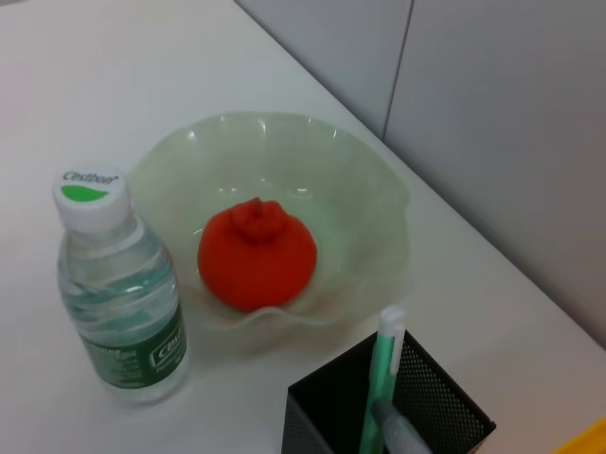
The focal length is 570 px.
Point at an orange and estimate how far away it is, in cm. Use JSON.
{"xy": [256, 253], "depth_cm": 40.2}
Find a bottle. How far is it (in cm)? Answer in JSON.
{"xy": [118, 285], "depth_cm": 28.8}
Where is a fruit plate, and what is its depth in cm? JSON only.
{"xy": [365, 189], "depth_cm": 47.5}
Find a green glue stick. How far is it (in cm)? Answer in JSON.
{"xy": [382, 377], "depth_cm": 30.2}
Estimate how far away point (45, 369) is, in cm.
38.9
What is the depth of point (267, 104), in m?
0.597
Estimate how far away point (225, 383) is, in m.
0.391
